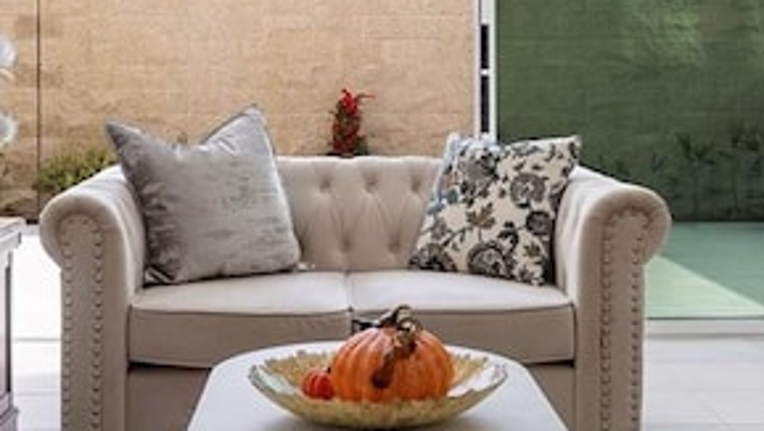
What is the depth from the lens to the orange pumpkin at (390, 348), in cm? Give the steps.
Edge pixels: (327, 367), (454, 367)
Actual span parallel to the image plane ≈ 20.3 cm
Apparent span = 454 − 327 = 127 px
Focal length ≈ 1390 px
Distance from the camera = focal length × actual span / apparent span = 1390 × 20.3 / 127 = 222.2 cm
